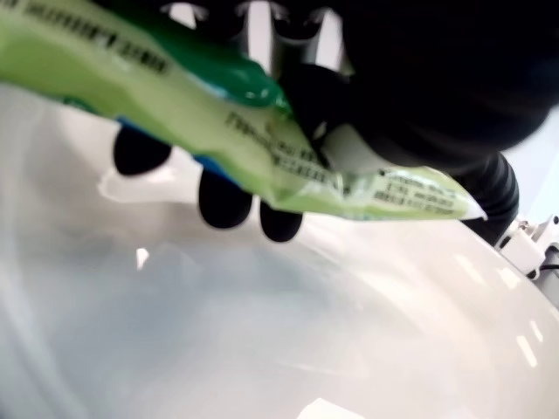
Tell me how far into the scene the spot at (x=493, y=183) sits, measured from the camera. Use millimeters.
Estimated at 197 millimeters.

